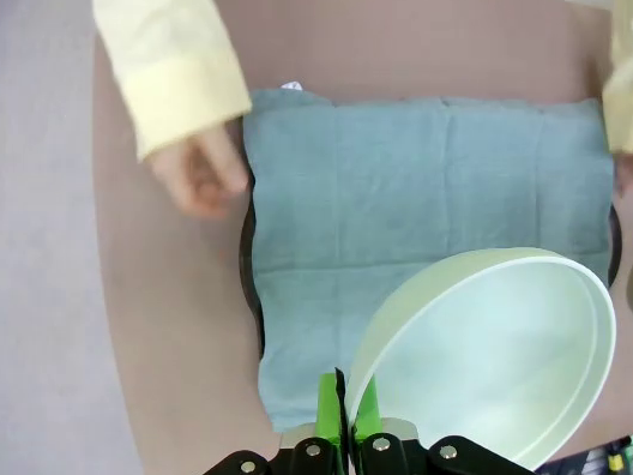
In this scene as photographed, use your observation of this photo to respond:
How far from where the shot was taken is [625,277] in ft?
1.562

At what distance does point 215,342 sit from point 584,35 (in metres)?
0.585

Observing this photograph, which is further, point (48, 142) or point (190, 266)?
point (48, 142)

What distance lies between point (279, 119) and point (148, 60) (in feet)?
0.506

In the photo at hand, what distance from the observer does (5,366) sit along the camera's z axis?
1115mm

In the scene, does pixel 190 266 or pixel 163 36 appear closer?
pixel 163 36

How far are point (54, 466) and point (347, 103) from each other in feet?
4.934

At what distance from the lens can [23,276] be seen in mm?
1103

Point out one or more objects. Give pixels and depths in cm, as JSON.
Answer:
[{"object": "bowl", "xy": [490, 362], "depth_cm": 16.6}, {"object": "mat", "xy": [430, 194], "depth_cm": 43.3}]

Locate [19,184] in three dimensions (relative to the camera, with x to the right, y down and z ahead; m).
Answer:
(-0.883, -0.159, 1.079)

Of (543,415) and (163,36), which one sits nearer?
(543,415)

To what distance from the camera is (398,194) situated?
430 mm

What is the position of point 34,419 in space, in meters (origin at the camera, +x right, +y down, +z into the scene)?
(-0.940, 0.598, 1.140)

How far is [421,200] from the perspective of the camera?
433 millimetres

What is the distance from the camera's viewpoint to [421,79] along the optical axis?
42.9 cm

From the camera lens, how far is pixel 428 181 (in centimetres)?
43.2

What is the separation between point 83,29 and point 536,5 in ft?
3.906

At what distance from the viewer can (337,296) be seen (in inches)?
17.03
